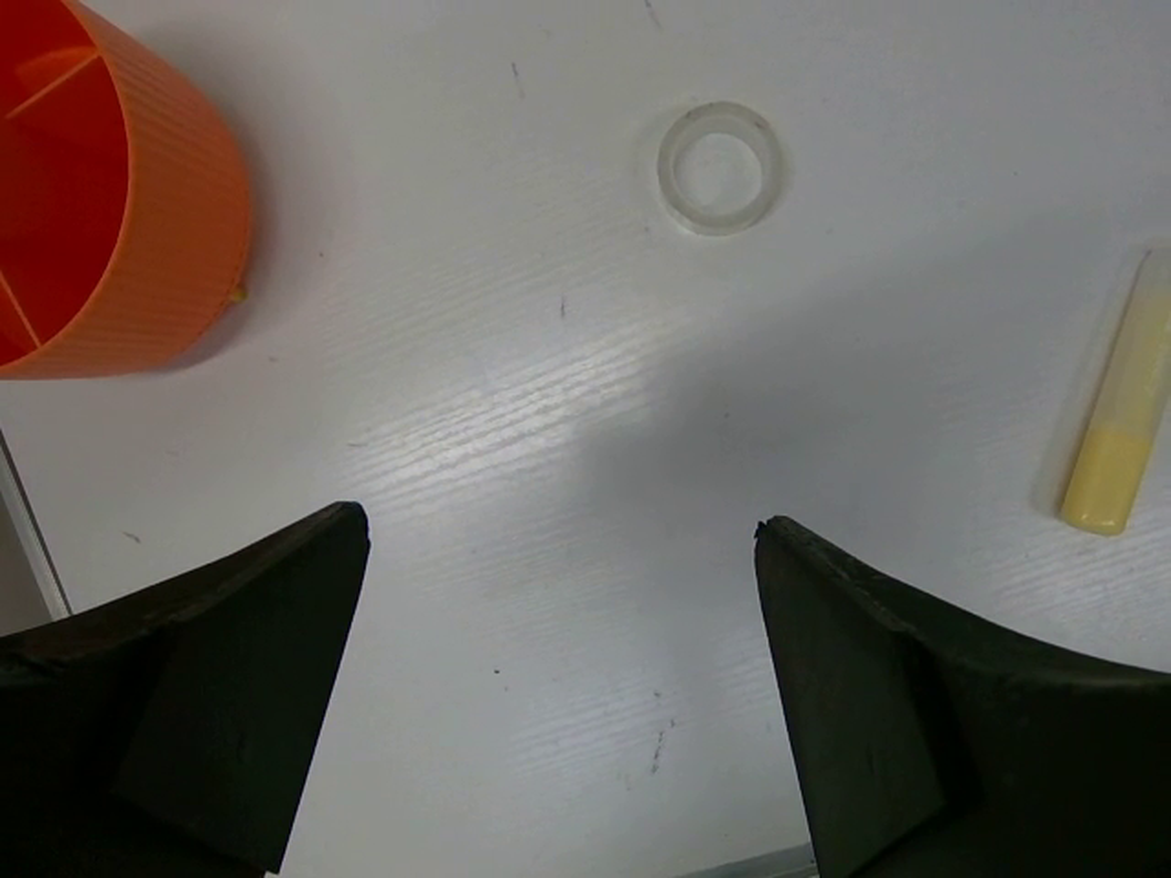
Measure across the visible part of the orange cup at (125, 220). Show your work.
True span ≈ 12.6 cm
Opposite edges: (125, 35), (125, 372)
Span in pixels = 372 − 35 = 337 px
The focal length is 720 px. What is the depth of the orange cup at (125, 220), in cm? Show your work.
Depth = focal length × true span / span in pixels = 720 × 12.6 / 337 = 26.9 cm
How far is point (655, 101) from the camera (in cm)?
31.1
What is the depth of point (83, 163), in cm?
27.2
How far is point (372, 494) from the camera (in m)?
0.340
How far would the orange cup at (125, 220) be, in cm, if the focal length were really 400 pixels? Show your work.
Depth = focal length × true span / span in pixels = 400 × 12.6 / 337 = 15.0 cm
